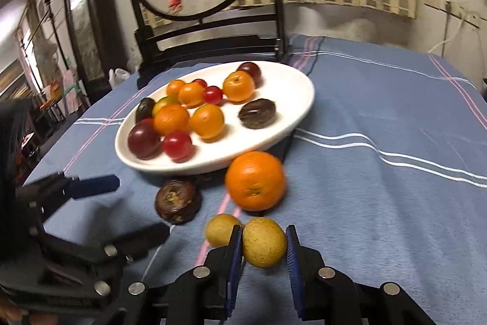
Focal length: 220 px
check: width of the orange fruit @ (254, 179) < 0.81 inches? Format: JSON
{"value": false}
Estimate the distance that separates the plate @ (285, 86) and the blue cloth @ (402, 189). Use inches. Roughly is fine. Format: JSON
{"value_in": 8}
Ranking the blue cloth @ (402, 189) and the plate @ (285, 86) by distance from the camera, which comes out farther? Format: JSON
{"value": "plate"}
